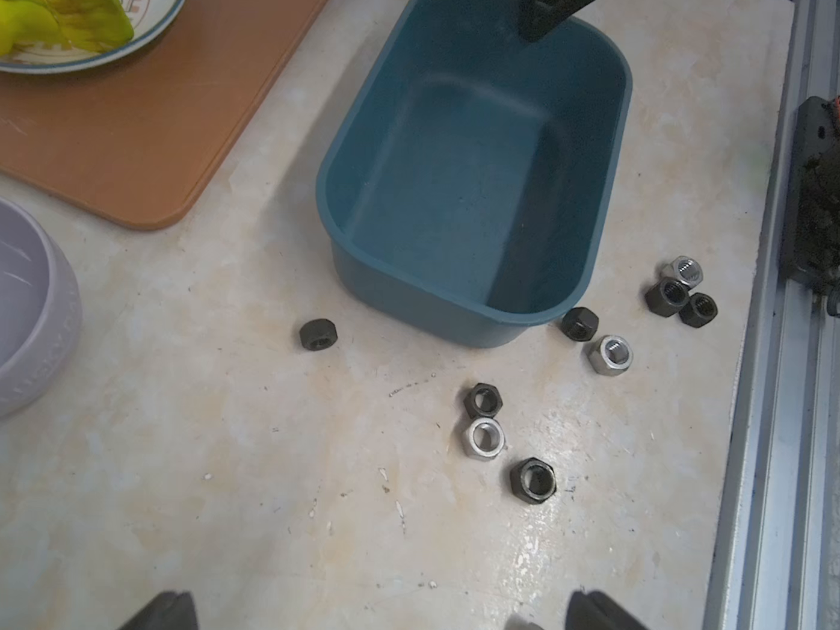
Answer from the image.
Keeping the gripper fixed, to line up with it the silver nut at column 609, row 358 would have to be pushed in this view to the left.
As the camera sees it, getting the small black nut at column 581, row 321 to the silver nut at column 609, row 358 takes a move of 2.5 cm right, 2.3 cm down and 1.0 cm forward.
